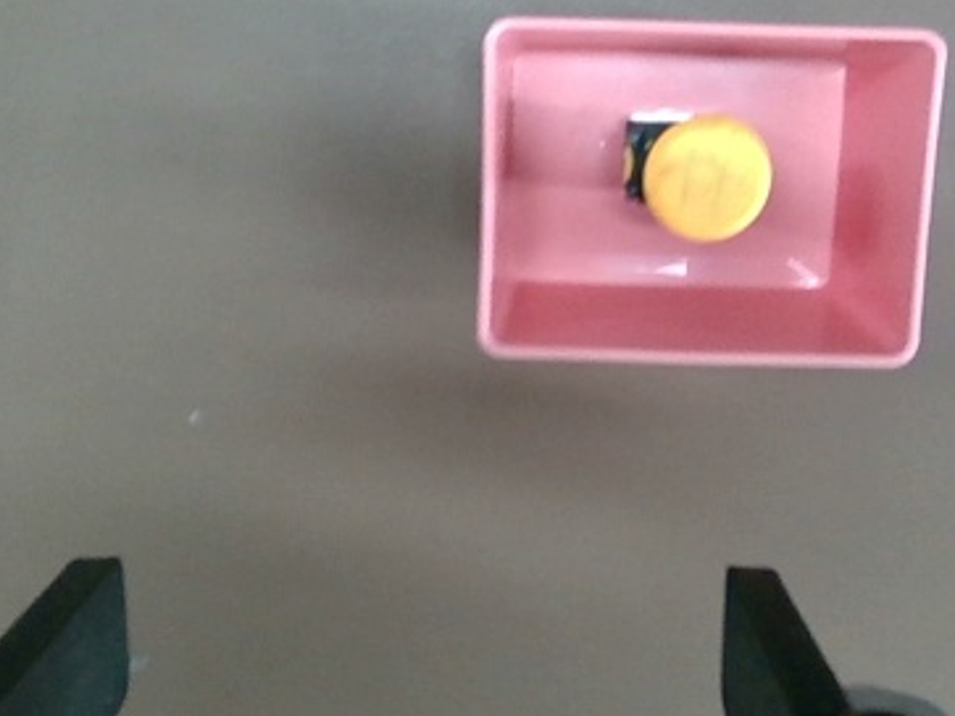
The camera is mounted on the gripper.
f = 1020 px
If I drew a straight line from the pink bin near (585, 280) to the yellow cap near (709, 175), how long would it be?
4.0 inches.
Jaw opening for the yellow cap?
1.5 inches.
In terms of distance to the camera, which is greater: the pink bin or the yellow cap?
The pink bin.
